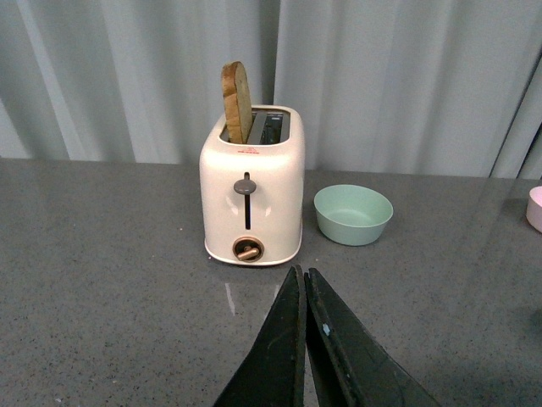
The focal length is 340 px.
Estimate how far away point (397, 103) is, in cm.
64.3
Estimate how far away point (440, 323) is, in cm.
38.6
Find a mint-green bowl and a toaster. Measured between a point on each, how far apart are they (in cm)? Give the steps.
Mint-green bowl: at (354, 214), depth: about 56.9 cm
Toaster: at (251, 181), depth: about 36.6 cm
Difference across the image: about 16.6 cm
Depth difference = 56.9 - 36.6 = 20.3 cm
Straight-line distance = sqrt(difference across the image^2 + depth difference^2) = sqrt(16.6^2 + 20.3^2) = 26.2 cm
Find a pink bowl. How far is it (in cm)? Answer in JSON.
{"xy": [535, 195], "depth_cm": 57.4}
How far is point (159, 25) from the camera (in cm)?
59.1
